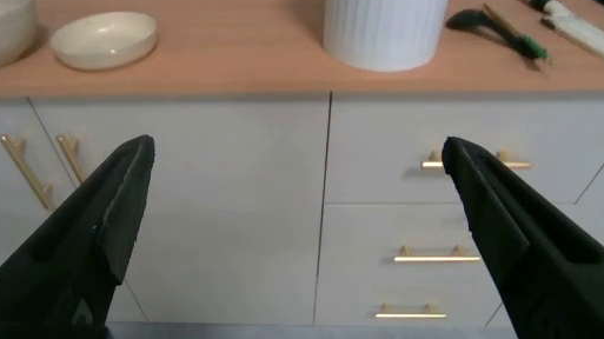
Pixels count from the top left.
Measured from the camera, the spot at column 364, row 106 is 48.1 centimetres away.
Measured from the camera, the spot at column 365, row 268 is 73.8 centimetres away.
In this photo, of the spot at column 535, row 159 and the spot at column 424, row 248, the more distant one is the spot at column 424, row 248.
